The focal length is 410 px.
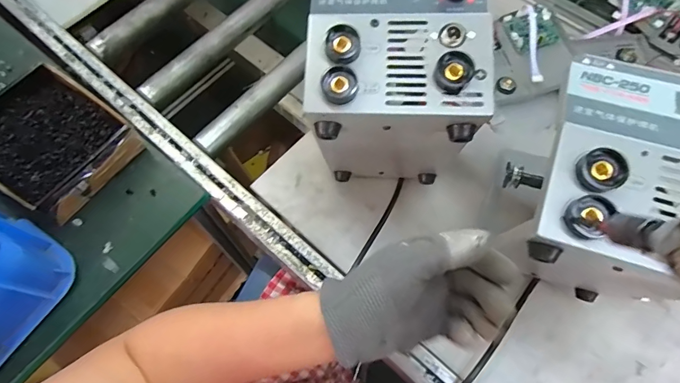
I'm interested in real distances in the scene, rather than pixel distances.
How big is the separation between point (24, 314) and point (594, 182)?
24.34 inches

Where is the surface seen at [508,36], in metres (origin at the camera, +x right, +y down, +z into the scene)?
(0.277, -0.256, 0.692)

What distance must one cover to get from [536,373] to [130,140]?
24.66 inches

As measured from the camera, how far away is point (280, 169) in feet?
2.049

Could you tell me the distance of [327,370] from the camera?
0.642m

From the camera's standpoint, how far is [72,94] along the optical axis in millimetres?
606

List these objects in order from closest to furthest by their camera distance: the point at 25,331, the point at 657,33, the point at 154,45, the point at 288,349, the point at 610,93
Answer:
the point at 288,349 < the point at 610,93 < the point at 25,331 < the point at 657,33 < the point at 154,45

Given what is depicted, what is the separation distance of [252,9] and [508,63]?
1.527 ft

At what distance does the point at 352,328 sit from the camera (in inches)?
10.69

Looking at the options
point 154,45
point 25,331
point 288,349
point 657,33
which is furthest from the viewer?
point 154,45

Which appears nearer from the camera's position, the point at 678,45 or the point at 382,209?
the point at 382,209

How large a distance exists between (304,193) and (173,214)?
191 mm

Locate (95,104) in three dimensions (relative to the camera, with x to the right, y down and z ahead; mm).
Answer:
(-356, -127, 585)

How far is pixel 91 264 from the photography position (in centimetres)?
54.3

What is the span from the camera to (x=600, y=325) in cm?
52.7

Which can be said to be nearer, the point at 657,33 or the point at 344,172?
the point at 344,172

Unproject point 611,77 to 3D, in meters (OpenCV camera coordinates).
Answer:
(0.221, -0.092, 0.343)

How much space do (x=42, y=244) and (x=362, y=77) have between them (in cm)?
47.6

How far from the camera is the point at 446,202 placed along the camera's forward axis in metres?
0.626

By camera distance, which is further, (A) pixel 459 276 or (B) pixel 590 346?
(B) pixel 590 346

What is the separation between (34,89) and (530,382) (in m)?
0.802

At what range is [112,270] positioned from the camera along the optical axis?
1.786 feet

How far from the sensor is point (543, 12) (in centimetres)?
68.5
